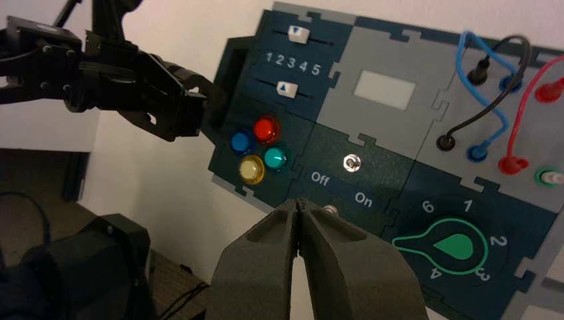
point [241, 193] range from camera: 32.4 centimetres.
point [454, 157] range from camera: 22.7 centimetres.
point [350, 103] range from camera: 27.2 centimetres.
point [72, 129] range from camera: 58.0 centimetres.
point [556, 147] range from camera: 20.0 centimetres.
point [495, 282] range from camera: 21.1 centimetres.
